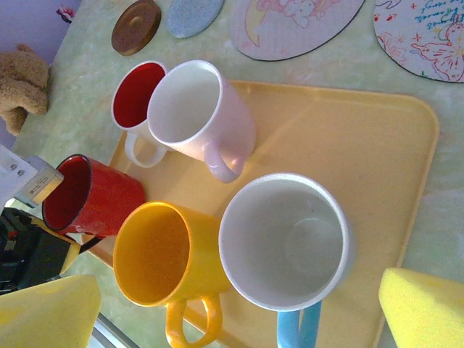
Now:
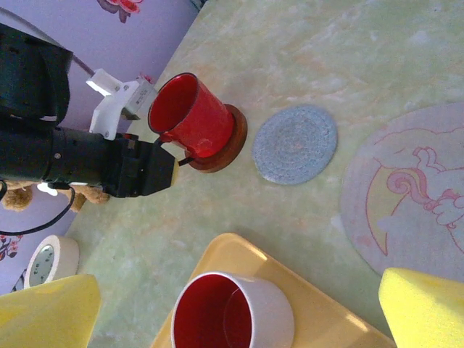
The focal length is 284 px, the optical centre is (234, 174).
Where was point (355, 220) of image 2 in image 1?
[239, 36]
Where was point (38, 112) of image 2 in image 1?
moved
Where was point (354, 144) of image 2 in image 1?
out of view
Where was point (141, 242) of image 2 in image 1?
[84, 125]
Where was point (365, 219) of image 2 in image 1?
[245, 33]
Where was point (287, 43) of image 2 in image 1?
out of view
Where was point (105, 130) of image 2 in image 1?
moved
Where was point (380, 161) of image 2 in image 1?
out of view
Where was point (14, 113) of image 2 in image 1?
moved
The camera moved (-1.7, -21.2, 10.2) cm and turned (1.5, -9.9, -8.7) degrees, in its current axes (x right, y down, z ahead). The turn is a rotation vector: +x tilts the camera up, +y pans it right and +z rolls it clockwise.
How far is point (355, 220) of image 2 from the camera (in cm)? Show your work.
Match in image 1: (239, 36)
Lens distortion: small
Corrected for the turn = (239, 36) rotated by (-1.5, 9.9, 8.7) degrees = (309, 48)
Shift in y = 48 − 220 = -172 px
Pixels from centre = 48 − 174 = -126 px
Depth = (focal length × move down − pixels from centre × move ahead) ÷ shift = (284 × (-21.2) − (-126) × 10.2) ÷ (-172) = (-6020.8 − (-1285.2)) ÷ (-172) = -4735.6 ÷ (-172) = 27.5 cm
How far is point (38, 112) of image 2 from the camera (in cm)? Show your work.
Match in image 1: it moved, so can't triangulate
Depth by eye ≈ 22.8 cm
